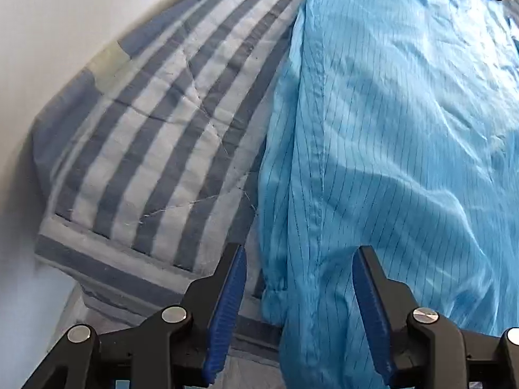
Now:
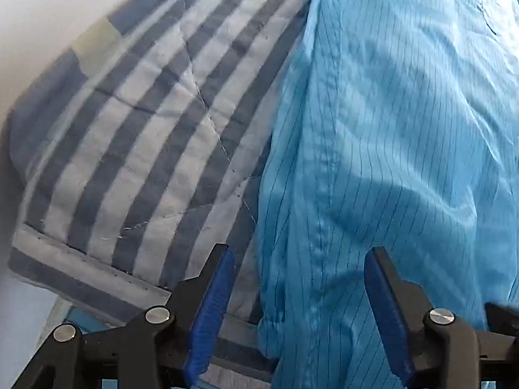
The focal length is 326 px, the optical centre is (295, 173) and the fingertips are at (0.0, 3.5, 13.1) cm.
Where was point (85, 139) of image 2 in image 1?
[108, 141]
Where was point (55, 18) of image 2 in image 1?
[70, 43]
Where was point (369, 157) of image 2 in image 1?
[353, 152]
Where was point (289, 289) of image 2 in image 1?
[290, 260]
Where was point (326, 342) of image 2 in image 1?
[324, 312]
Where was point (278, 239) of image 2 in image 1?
[276, 220]
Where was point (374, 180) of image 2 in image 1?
[358, 170]
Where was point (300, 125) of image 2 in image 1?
[293, 126]
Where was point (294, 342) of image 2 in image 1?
[297, 308]
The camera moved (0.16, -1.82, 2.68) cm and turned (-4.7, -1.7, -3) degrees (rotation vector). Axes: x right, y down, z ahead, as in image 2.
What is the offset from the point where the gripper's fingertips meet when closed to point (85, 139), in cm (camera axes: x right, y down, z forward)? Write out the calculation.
Match in image 1: (108, 141)
Lens distortion: too large to triangulate
Estimated depth ≈ 12.1 cm
Right of the camera ≈ -9.2 cm
Down from the camera ≈ -1.5 cm
Offset = (right, down, depth) − fingertips = (-9.2, -1.5, 12.1) − (0.0, 3.5, 13.1) = (-9.2, -5.0, -1.0) cm
Between the fingers? no
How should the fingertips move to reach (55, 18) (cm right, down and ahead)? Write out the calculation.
Match in image 1: (70, 43)
Lens distortion: too large to triangulate
Estimated depth ≈ 12.0 cm
Right of the camera ≈ -12.4 cm
Down from the camera ≈ -8.0 cm
Offset = (right, down, depth) − fingertips = (-12.4, -8.0, 12.0) − (0.0, 3.5, 13.1) = (-12.4, -11.5, -1.1) cm
Between the fingers? no
